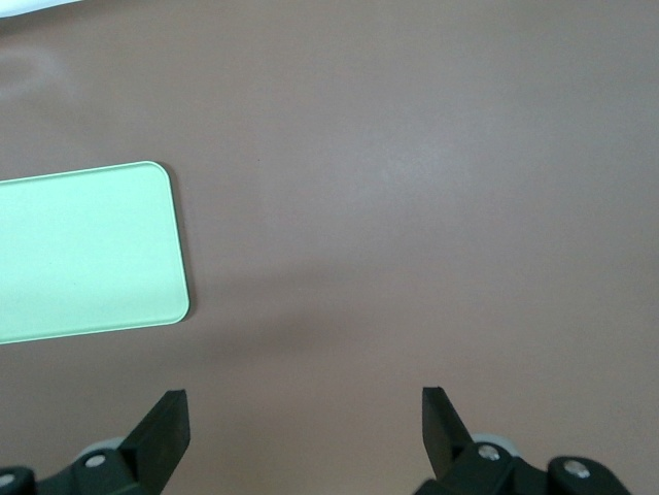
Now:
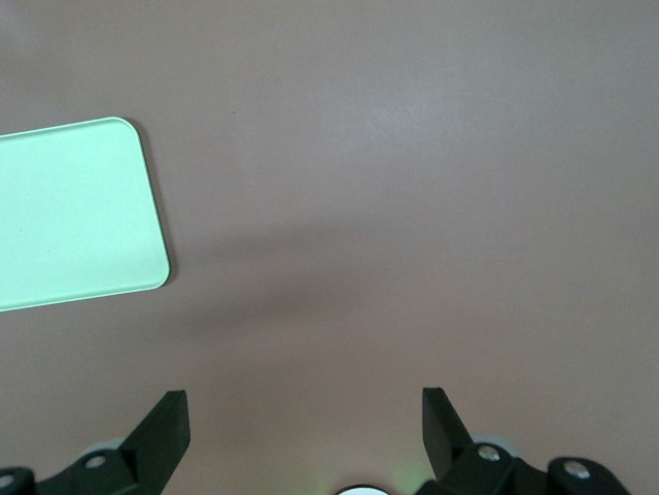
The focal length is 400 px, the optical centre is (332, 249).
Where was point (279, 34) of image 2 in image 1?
[304, 92]
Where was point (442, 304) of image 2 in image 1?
[452, 347]
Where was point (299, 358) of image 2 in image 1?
[310, 397]
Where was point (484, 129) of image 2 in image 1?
[492, 181]
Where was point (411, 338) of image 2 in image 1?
[421, 381]
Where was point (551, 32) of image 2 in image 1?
[552, 97]
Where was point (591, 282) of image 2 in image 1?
[598, 329]
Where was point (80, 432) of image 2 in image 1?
hidden
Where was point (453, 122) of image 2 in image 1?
[463, 174]
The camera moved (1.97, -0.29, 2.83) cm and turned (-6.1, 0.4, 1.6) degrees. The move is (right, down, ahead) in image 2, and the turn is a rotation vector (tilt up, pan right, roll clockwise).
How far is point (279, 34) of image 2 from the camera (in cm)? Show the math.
In image 1: (304, 92)
Lens distortion: small
Without the rotation = (304, 92) rotated by (6.1, -0.4, -1.6) degrees = (295, 41)
Shift in x = 295 − 279 = 16 px
Pixels from centre = 295 − 332 = -37 px
Depth = (focal length × move right − pixels from centre × move ahead) ÷ shift = (400 × 1.97 − (-37) × 2.83) ÷ 16 = (788 − (-104.71)) ÷ 16 = 892.71 ÷ 16 = 55.8 cm
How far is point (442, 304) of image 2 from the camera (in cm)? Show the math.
In image 1: (452, 347)
Lens distortion: small
Without the rotation = (452, 347) rotated by (6.1, -0.4, -1.6) degrees = (449, 299)
Shift in x = 449 − 442 = 7 px, too small to triangulate
Estimated depth ≈ 63.4 cm
